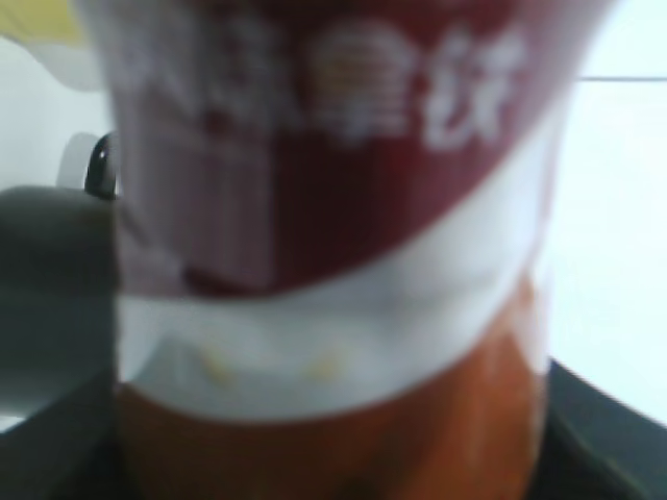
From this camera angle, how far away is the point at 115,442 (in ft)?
0.220

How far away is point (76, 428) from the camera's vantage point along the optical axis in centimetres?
7.0

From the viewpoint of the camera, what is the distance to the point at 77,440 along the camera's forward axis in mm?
67

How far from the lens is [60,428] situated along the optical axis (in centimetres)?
7.0

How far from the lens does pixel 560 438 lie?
6.8cm

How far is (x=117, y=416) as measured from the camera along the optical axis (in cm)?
7.3

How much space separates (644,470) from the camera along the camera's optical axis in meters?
0.059

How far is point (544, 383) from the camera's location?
8.3 centimetres

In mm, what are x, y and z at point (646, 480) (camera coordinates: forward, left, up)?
(57, -34, -28)

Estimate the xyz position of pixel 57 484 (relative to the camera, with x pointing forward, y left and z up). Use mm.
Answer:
(57, 31, -28)

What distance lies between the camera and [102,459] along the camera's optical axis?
0.063 m
